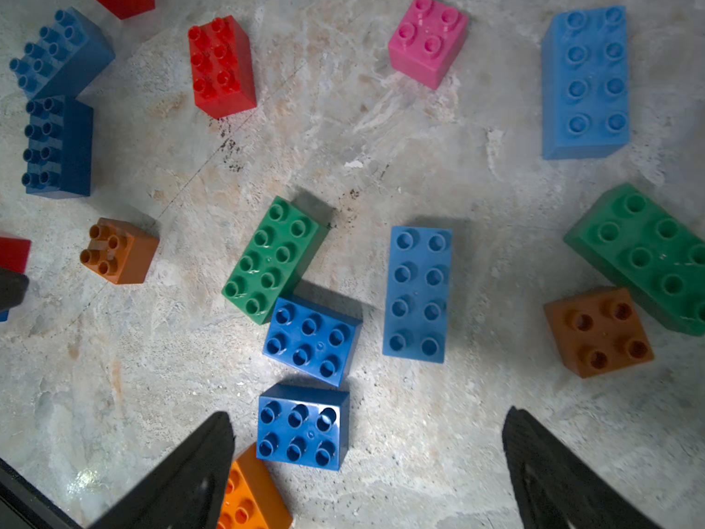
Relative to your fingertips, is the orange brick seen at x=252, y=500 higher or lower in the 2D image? Lower.
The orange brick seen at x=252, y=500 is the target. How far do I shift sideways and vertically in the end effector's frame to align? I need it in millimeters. 60 mm left / 105 mm down.
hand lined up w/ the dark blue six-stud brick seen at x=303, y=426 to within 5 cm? No.
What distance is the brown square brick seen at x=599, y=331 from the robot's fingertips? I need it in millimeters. 124 mm.
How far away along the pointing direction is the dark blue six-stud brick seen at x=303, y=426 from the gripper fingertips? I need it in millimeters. 50 mm.
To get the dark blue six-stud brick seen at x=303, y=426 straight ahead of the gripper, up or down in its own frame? Down.
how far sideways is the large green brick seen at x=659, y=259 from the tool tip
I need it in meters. 0.137 m right.
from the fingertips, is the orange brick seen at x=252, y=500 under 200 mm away Yes.
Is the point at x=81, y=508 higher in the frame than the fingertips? No.
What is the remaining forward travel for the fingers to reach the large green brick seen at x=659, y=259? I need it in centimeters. 6.5 cm.
